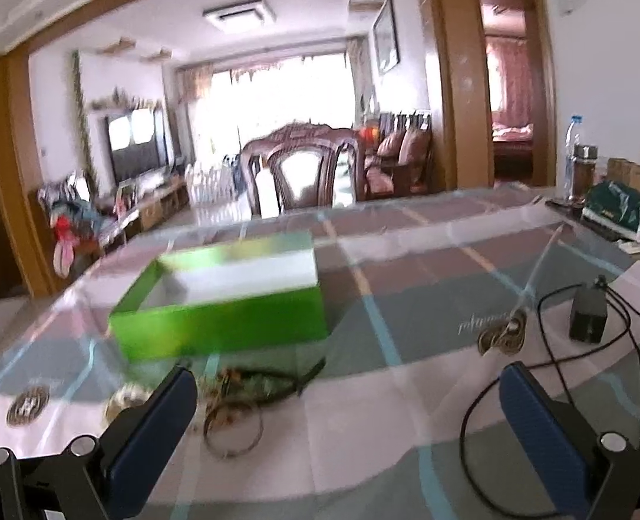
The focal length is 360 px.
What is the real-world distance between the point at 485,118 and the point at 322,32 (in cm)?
392.3

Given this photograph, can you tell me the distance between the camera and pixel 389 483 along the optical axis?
0.775ft

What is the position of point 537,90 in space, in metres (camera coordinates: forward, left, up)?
(2.712, -2.017, 1.627)

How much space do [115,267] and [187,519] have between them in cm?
71.2

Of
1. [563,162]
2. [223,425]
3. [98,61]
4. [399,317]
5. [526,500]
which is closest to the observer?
[526,500]

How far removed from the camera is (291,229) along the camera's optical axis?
842mm

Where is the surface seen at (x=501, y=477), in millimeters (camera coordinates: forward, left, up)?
(215, -135, -167)

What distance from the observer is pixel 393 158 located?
125.98 inches

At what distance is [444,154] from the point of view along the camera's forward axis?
233.4 centimetres

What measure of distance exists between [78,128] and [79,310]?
12.647 feet

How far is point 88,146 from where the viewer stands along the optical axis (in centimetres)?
338.8

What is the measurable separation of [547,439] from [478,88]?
2.53 meters

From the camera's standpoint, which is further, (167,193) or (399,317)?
(167,193)

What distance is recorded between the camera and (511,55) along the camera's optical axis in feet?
13.46

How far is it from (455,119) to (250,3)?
293.9cm

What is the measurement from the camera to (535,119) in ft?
9.41

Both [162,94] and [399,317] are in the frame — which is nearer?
[399,317]

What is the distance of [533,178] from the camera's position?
3.14 meters

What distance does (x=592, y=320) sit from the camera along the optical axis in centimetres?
31.4

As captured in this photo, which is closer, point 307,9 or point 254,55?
point 307,9

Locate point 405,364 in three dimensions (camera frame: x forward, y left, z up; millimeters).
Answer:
(368, -89, -111)

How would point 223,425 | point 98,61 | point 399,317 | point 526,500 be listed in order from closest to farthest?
point 526,500, point 223,425, point 399,317, point 98,61

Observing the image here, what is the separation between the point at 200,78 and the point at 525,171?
4.93m
